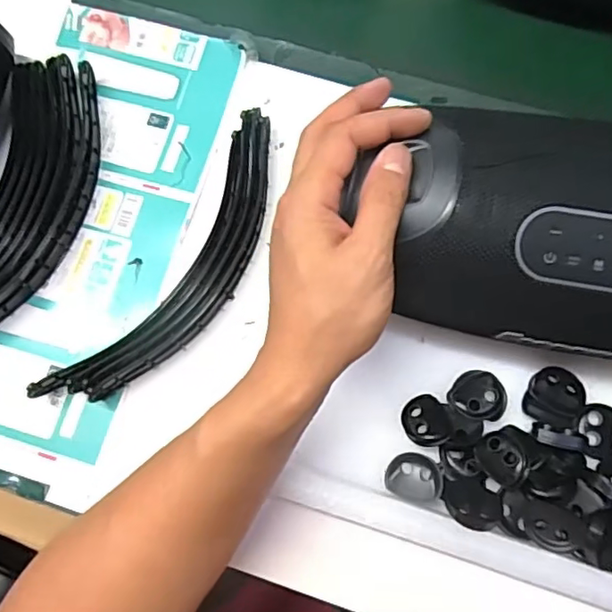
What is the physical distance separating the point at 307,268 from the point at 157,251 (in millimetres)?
206

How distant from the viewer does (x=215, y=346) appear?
433 millimetres

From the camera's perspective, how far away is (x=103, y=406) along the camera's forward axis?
0.41 meters

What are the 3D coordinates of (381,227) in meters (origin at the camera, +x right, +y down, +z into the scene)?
(0.036, -0.037, 0.277)

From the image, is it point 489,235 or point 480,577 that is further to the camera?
point 480,577

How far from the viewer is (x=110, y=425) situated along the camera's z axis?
0.41m

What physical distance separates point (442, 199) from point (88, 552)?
0.26 meters

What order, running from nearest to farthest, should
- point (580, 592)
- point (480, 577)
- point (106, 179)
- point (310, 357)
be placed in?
point (310, 357)
point (580, 592)
point (480, 577)
point (106, 179)

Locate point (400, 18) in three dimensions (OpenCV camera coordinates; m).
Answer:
(0.089, -0.271, 0.543)

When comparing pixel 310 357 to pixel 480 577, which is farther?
pixel 480 577

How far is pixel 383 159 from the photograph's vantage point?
0.29 metres

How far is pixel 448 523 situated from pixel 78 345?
11.25 inches

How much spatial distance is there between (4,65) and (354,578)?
1.480 feet

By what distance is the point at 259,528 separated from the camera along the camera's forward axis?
15.46 inches

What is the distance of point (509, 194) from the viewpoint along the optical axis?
0.952 feet

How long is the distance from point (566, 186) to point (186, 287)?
0.25 meters

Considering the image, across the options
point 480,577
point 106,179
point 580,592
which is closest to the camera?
point 580,592

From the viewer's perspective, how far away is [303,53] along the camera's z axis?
46.5cm

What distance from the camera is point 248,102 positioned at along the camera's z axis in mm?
465

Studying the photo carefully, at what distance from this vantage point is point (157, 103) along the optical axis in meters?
0.47

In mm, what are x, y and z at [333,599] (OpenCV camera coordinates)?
(18, 198, 388)

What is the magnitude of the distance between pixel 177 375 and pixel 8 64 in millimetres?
267

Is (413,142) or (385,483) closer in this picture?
(413,142)
